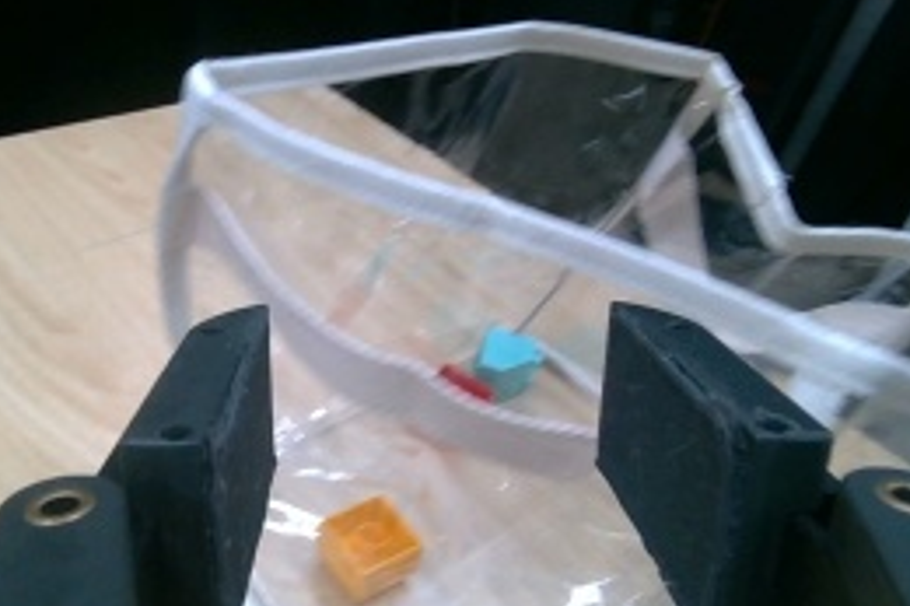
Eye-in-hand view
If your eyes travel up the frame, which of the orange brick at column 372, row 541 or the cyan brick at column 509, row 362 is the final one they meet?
the cyan brick
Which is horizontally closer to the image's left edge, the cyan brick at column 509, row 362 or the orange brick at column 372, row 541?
the orange brick
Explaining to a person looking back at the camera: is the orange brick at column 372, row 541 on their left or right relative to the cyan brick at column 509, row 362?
right
